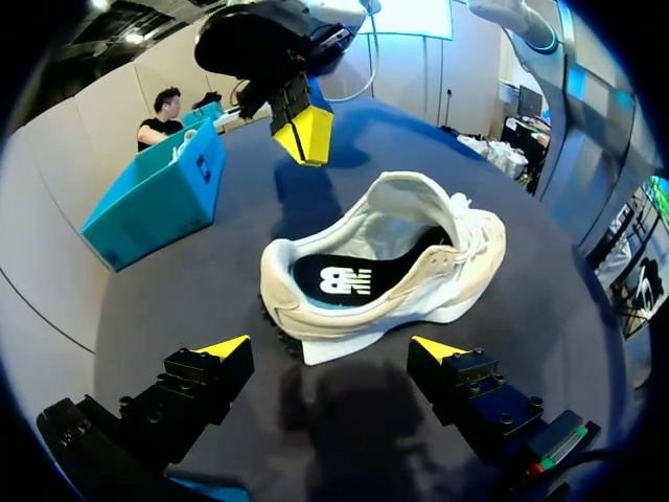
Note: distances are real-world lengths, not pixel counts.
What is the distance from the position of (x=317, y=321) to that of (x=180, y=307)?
0.785ft

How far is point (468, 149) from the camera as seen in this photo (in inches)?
17.94

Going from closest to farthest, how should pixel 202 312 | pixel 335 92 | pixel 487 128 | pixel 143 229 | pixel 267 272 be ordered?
pixel 267 272
pixel 202 312
pixel 143 229
pixel 335 92
pixel 487 128

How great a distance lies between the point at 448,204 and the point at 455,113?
2.724m

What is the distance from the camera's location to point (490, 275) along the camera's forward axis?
19.0cm

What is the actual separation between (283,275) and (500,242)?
22.9 centimetres

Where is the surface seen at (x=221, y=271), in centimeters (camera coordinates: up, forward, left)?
(-2.2, 29.1, 16.1)

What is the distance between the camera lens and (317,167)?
1.416ft

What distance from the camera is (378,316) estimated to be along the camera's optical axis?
149 mm

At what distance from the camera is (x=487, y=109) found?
1743mm

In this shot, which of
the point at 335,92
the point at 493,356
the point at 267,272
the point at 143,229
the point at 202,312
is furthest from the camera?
the point at 335,92

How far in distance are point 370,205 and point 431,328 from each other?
14.3cm

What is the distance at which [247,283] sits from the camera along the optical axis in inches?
10.73

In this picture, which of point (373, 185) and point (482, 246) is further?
point (482, 246)

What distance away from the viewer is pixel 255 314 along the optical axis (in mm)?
245

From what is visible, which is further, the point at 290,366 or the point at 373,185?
the point at 290,366

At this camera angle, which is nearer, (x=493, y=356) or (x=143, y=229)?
(x=493, y=356)

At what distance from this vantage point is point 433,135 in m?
0.511

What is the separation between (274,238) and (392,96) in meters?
2.236

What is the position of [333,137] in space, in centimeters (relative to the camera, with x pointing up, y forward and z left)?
(31.7, 53.1, -0.5)

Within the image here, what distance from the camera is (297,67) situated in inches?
4.90

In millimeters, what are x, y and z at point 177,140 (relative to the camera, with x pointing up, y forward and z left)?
(350, 478, 469)

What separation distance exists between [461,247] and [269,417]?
0.759 feet
